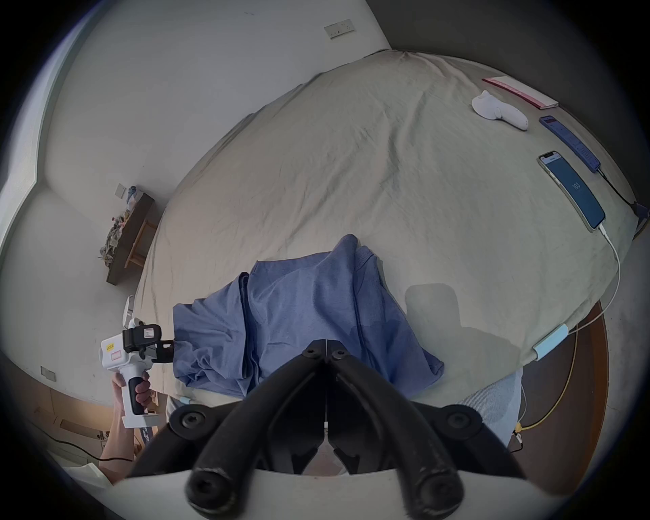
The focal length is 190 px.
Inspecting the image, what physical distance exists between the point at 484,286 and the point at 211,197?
76.5 centimetres

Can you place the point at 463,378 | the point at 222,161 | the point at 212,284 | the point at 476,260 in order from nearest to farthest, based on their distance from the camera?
the point at 463,378
the point at 476,260
the point at 212,284
the point at 222,161

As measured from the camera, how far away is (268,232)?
33.3 centimetres

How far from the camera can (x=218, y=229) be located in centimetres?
44.1

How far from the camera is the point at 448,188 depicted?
207 mm

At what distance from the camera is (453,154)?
222mm

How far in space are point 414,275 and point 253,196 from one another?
0.391m

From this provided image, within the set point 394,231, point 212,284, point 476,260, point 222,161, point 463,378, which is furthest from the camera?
point 222,161

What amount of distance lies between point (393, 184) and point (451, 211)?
0.091 metres

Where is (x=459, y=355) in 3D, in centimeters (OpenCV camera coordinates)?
(12.5, 8.8, 13.6)

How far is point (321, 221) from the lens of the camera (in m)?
0.283

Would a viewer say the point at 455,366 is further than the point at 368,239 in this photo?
No

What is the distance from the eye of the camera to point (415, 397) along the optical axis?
13.7 cm

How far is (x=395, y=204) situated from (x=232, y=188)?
0.484 meters

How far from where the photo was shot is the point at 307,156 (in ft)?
1.266

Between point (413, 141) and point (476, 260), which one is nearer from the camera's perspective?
point (476, 260)

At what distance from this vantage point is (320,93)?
59.7 cm

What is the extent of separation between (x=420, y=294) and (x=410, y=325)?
33 millimetres

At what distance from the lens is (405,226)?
0.712 ft

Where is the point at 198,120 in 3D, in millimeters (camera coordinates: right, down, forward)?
(-885, -980, 912)

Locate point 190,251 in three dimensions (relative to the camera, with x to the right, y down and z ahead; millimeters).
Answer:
(-407, -28, 491)

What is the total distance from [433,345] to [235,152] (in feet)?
3.037

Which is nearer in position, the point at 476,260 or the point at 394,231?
the point at 476,260
